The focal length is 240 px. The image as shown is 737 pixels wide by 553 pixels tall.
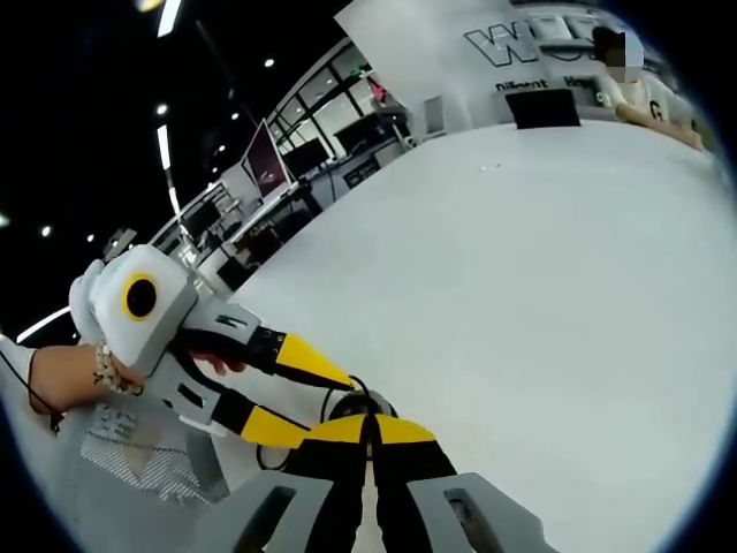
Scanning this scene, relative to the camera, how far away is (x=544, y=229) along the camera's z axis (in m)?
0.20

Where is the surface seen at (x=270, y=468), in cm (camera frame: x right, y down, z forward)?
(-8.0, 13.7, 14.6)

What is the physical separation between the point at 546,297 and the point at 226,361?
248 mm

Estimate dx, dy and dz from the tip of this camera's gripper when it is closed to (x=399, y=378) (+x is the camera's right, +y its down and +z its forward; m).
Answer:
(0.016, -0.003, 0.039)

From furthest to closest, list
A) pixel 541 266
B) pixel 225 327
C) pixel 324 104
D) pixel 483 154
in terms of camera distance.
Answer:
pixel 324 104 → pixel 483 154 → pixel 541 266 → pixel 225 327

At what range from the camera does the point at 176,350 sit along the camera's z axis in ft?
0.40

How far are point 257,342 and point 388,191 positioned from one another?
1.594 ft

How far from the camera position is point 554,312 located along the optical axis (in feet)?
0.44

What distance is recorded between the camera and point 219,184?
158.53 inches

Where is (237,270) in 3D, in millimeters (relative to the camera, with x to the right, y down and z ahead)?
(-1952, -369, 3201)

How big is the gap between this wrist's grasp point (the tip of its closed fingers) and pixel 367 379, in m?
0.05

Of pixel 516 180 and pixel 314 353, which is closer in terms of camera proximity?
pixel 314 353

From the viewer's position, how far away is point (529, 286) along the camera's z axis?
0.16 m

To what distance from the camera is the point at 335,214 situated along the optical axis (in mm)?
591

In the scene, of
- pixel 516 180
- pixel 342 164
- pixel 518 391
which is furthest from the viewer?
pixel 342 164

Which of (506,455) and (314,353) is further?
(314,353)

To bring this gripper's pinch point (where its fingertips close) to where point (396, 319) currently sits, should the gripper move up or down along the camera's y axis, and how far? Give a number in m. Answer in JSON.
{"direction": "up", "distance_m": 0.041}

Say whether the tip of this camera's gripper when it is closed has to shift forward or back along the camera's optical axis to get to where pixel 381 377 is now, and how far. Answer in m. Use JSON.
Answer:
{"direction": "forward", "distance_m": 0.046}

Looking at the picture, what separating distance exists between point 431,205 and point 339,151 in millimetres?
3927

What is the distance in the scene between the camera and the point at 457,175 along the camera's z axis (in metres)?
0.42

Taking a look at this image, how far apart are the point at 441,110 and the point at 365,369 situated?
224.8 centimetres

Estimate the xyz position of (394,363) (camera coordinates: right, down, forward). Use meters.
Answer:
(0.018, 0.051, 0.177)

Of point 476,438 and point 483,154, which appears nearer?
point 476,438

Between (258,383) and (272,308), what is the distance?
0.481 feet

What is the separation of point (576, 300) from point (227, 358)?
261mm

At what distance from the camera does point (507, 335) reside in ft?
0.48

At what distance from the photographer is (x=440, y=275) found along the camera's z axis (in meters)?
0.23
